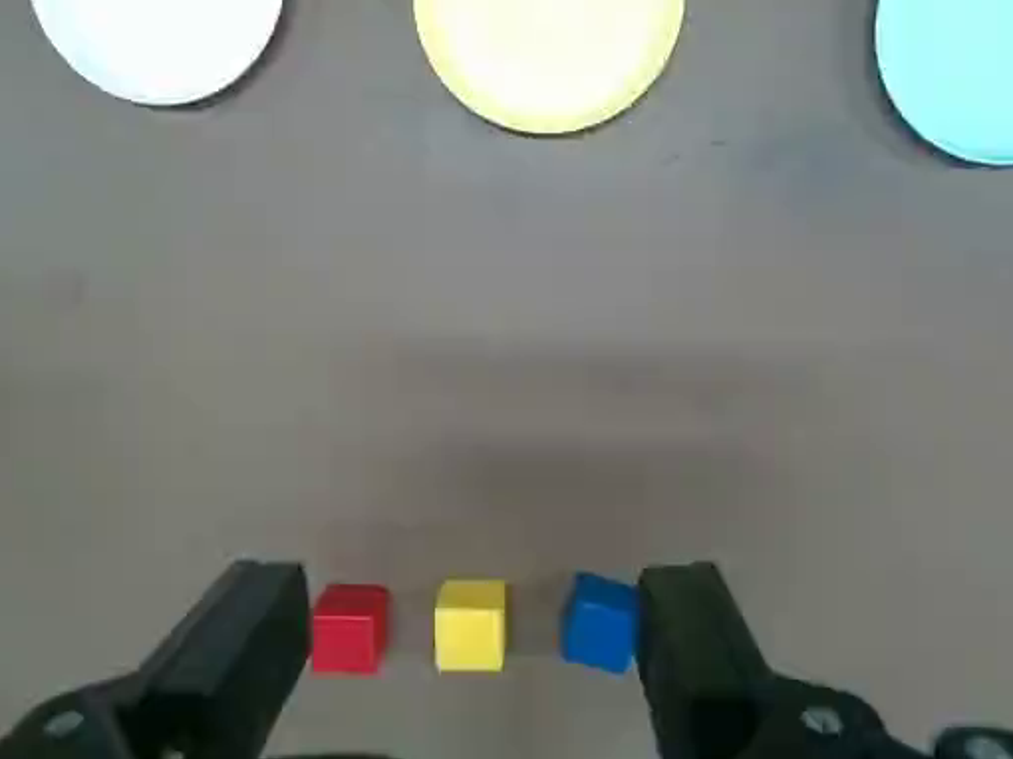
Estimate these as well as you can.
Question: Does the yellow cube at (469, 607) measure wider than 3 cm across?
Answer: yes

